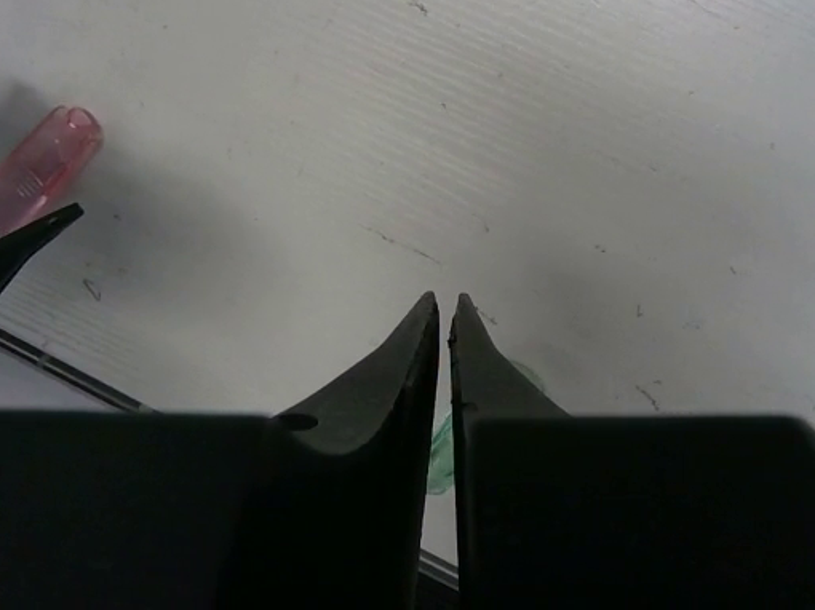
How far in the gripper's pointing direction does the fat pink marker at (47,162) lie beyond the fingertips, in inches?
About 4.6in.

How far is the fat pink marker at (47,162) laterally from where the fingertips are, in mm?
Left 184mm.

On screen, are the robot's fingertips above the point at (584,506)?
Yes.

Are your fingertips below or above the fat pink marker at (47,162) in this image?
Below.

